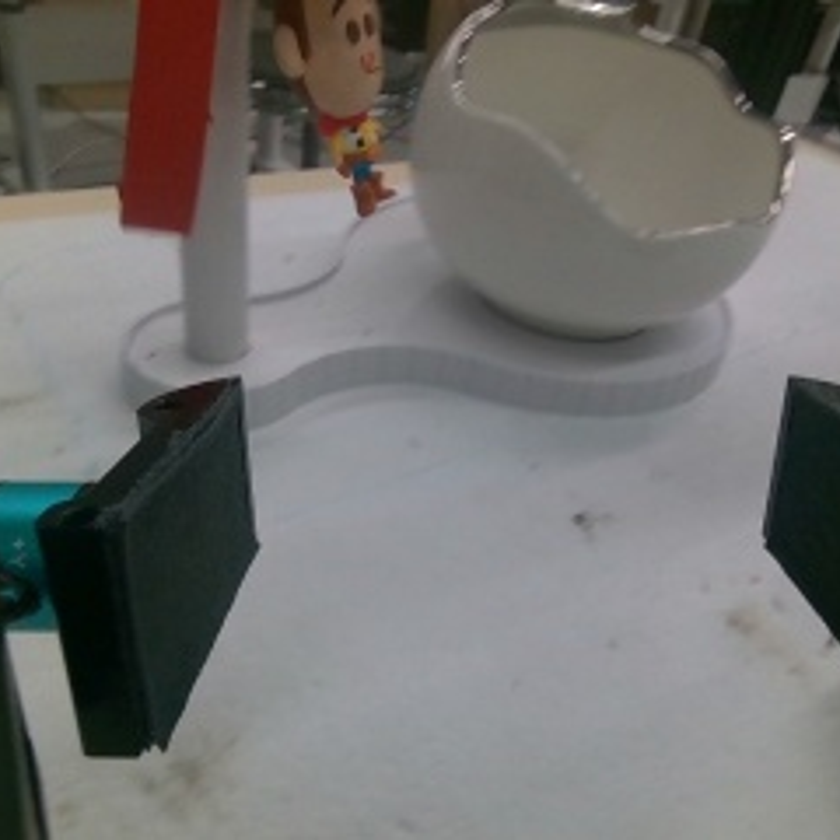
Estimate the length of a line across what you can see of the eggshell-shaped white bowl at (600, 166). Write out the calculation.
Actual span ≈ 12.2 cm
Edge pixels: (417, 120), (766, 236)
Apparent span = √((766 - 417)² + (236 - 120)²) = 368 px
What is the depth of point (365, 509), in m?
0.220
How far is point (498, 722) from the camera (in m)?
0.173
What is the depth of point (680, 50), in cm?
30.2
